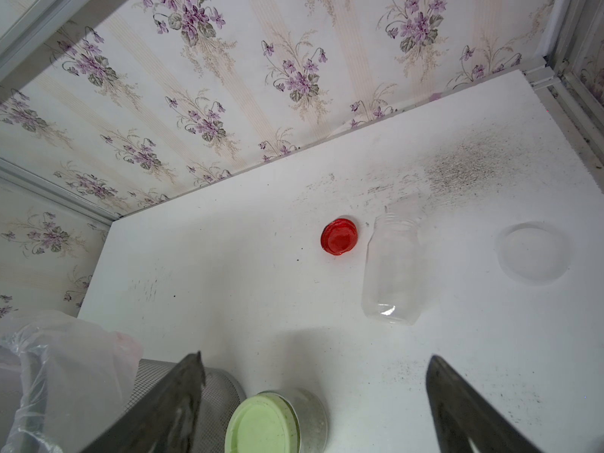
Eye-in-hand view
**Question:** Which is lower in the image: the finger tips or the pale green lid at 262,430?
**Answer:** In the image, the pale green lid at 262,430 appears lower than the finger tips.

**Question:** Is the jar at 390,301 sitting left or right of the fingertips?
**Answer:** Going by the photo, right.

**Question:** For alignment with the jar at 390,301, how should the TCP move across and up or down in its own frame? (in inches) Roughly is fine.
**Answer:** Move the gripper 4 inches right and 6 inches down.

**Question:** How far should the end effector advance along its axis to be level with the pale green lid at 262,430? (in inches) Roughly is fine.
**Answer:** Something like 3 inches.

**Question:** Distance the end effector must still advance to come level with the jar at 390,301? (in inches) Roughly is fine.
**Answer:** Something like 8 inches.

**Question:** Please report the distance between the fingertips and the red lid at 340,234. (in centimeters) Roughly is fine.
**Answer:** Around 35 centimeters, I'd say.

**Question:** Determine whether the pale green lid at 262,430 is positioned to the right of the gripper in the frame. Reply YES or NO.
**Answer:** NO

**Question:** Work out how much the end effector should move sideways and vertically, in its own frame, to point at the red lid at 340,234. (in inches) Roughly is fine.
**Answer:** You'd move 2 inches right and 5 inches down.

